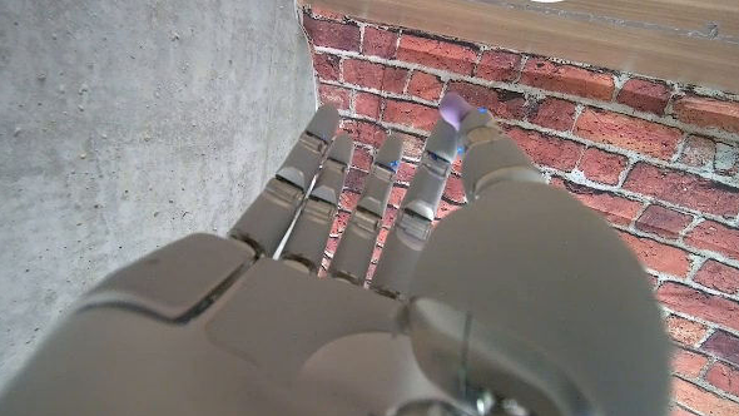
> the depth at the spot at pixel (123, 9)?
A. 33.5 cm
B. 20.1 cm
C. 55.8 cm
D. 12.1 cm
A
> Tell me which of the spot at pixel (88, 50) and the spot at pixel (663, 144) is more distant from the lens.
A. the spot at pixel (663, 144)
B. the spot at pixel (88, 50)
A
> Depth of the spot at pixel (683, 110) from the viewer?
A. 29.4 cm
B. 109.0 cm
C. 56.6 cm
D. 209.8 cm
C
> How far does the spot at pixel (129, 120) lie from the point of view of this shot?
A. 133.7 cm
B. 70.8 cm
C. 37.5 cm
C
